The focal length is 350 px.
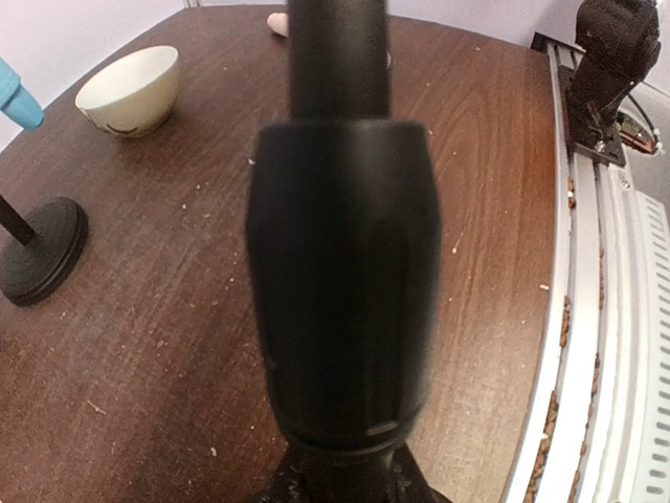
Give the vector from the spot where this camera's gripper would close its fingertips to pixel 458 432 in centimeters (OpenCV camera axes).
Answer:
(6.1, 3.9, 7.6)

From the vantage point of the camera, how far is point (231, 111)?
0.323 metres

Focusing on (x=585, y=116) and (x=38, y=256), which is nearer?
(x=38, y=256)

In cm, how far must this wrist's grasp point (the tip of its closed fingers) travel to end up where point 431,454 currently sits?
9.7

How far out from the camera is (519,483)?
0.150m

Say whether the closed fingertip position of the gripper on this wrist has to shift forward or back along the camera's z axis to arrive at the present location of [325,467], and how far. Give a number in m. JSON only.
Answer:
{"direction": "back", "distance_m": 0.034}

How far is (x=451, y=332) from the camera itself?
0.199 meters

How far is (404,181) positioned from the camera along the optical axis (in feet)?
0.131

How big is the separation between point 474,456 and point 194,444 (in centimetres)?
15.4

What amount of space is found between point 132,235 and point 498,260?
274 mm

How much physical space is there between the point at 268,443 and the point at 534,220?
0.238 meters

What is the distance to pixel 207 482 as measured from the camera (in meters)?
0.156

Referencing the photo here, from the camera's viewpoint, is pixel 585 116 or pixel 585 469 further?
pixel 585 116

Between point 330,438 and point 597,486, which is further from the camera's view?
point 597,486

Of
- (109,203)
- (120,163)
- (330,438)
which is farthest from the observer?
(120,163)

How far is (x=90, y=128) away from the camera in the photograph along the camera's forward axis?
1.103 ft

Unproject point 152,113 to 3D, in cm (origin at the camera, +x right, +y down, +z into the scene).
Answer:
(-18.4, -14.2, 28.4)

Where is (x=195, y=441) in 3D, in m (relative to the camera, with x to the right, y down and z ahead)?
(-0.083, 0.100, 0.168)

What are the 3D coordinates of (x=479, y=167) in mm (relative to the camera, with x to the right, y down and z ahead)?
(113, -79, 272)

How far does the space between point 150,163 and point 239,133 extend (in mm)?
90

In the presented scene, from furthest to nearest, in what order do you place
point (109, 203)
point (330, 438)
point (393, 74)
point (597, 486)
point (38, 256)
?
point (393, 74)
point (109, 203)
point (38, 256)
point (597, 486)
point (330, 438)

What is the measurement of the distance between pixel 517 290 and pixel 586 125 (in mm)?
225

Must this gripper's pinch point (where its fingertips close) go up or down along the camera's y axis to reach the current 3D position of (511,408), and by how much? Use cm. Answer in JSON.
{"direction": "down", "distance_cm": 3.0}

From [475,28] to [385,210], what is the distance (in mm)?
612

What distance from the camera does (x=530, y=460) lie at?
0.514 ft

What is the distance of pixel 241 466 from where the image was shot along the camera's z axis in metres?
0.162

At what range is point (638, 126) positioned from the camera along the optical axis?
316 millimetres
